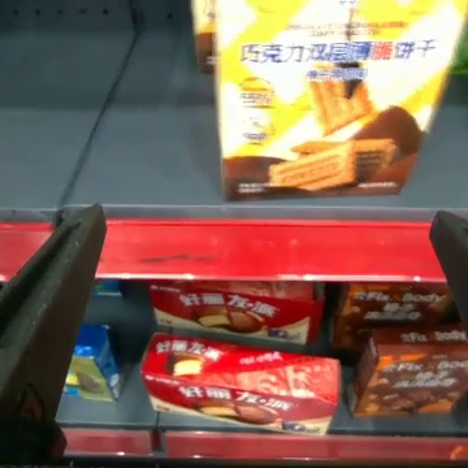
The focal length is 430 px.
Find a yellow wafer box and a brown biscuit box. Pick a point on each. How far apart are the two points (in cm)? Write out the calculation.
Yellow wafer box: at (334, 65), depth ≈ 20.7 cm
Brown biscuit box: at (380, 304), depth ≈ 56.2 cm
Difference in the image plane ≈ 22.5 cm
Depth difference = 56.2 - 20.7 = 35.5 cm
Total distance = √(difference in the image plane² + depth difference²) = √(22.5² + 35.5²) = 42.0 cm
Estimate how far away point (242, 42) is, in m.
0.195
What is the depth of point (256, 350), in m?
0.529
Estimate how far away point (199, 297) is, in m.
0.618
